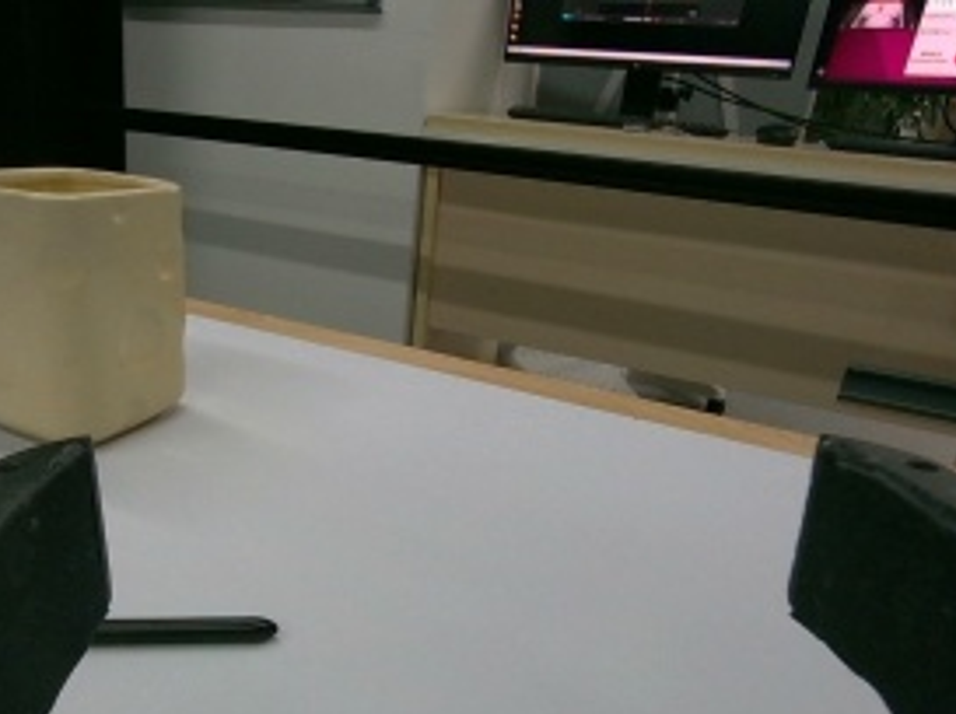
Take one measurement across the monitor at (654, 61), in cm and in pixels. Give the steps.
Real size ≈ 58.0 cm
Edges: (513, 61), (796, 61)
Size in pixels = 796 − 513 = 283 px
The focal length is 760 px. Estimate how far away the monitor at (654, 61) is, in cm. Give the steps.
Distance = focal length × real size / size in pixels = 760 × 58.0 / 283 = 155.8 cm
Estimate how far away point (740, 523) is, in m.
0.314
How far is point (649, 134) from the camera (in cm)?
127.6
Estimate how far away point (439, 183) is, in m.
1.486
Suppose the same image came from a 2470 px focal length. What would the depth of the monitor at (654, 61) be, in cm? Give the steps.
Distance = focal length × real size / size in pixels = 2470 × 58.0 / 283 = 506.2 cm
